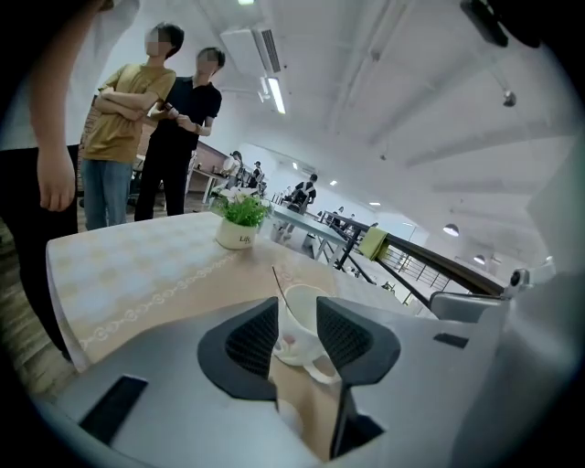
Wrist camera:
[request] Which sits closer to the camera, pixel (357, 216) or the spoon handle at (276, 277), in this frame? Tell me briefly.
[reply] The spoon handle at (276, 277) is the nearer one.
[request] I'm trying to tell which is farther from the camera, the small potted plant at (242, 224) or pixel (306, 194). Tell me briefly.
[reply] Pixel (306, 194) is deeper.
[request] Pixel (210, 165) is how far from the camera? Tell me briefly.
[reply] Estimated at 11.4 ft.
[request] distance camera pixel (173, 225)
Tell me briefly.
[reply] 1.1 ft, roughly.
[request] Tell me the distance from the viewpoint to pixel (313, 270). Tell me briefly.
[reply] It's 1.6 ft away.
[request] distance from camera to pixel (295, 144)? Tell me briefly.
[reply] I'd estimate 12.7 ft.
